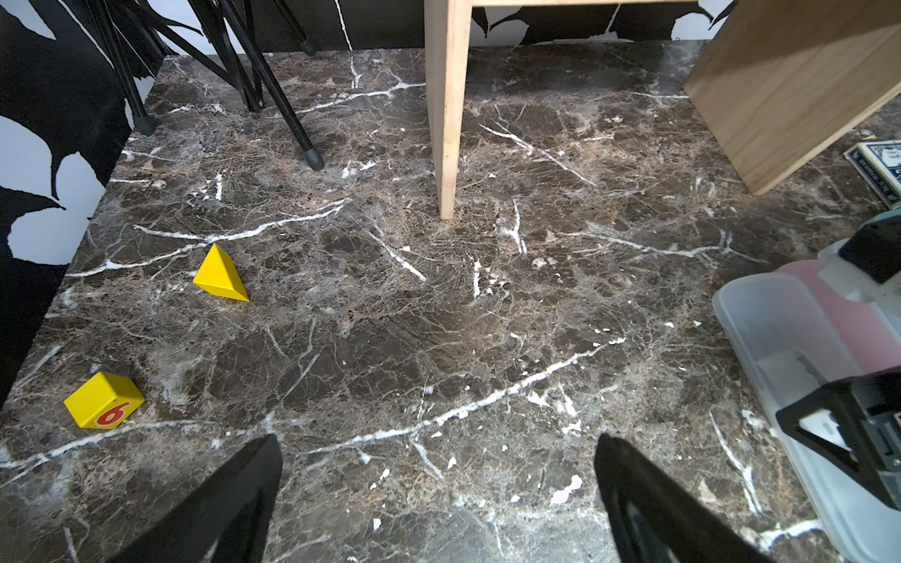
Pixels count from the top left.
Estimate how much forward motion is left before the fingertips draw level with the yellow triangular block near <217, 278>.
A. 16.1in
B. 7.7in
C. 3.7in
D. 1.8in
B.
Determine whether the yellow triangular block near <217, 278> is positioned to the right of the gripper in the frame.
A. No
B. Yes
A.
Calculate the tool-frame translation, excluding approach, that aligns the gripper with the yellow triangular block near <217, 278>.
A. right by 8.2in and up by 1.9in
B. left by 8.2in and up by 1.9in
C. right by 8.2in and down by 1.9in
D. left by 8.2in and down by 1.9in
D.
